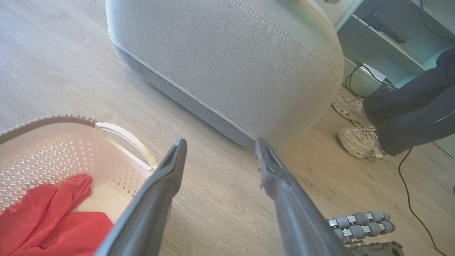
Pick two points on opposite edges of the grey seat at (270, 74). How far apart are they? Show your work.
True size ≈ 48.9 cm
Edges: (140, 74), (342, 74)
Apparent size = 342 − 140 = 202 px
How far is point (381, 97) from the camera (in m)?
0.895
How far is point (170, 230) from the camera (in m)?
0.345
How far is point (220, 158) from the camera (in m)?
0.503
